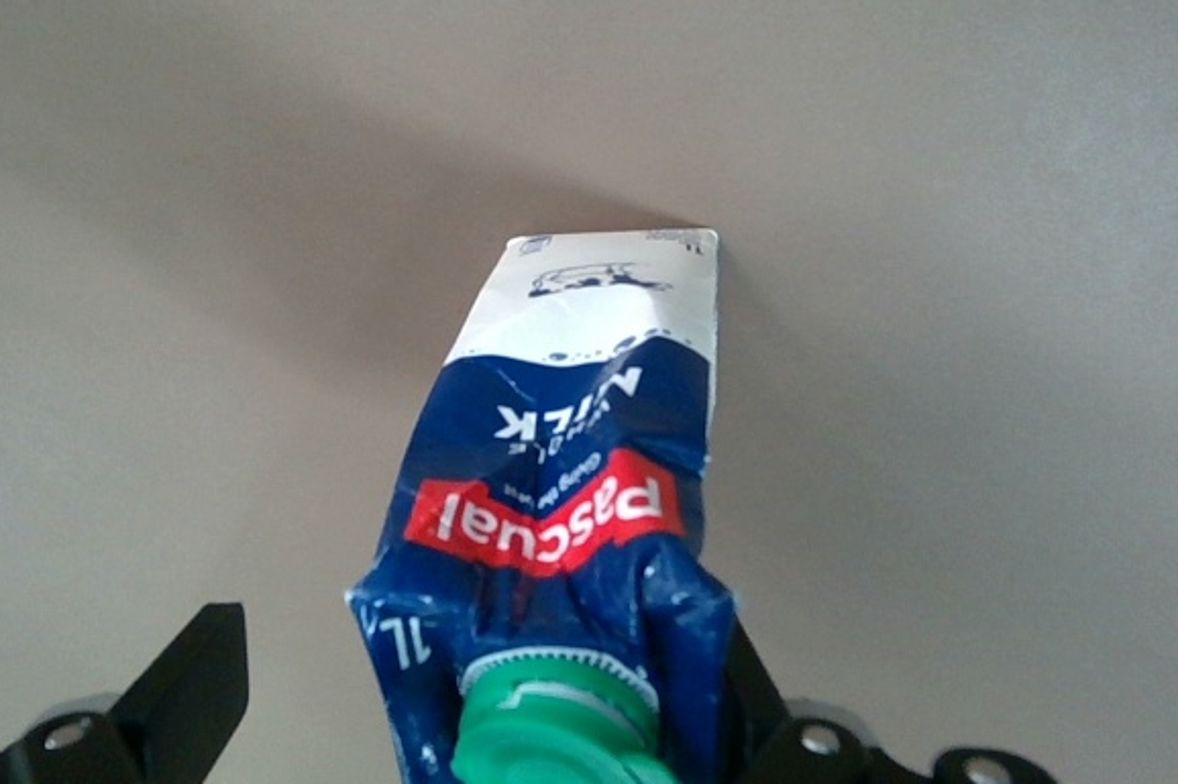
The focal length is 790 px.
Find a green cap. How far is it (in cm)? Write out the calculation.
Location: (555, 752)
Edge pixels: (459, 739), (655, 739)
Apparent size = 655 - 459 = 196 px
True size ≈ 2.8 cm
Depth = focal length · true size / apparent size = 790 · 2.8 / 196 = 11.3 cm
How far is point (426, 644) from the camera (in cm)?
12.2
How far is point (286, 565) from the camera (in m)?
0.36
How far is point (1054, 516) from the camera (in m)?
0.30
